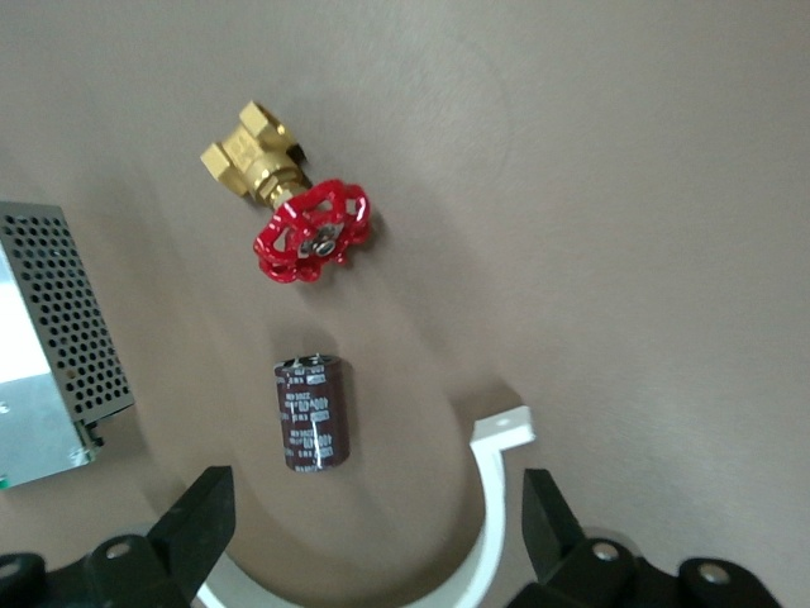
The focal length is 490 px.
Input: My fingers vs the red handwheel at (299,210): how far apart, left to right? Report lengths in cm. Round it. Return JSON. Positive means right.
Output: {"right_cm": -3}
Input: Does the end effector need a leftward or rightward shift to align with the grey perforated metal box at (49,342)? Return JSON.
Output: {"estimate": "left"}
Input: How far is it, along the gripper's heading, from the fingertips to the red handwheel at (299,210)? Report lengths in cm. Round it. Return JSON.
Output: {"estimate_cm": 2}
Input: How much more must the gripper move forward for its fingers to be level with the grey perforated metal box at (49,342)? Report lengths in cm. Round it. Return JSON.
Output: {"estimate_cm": 6}
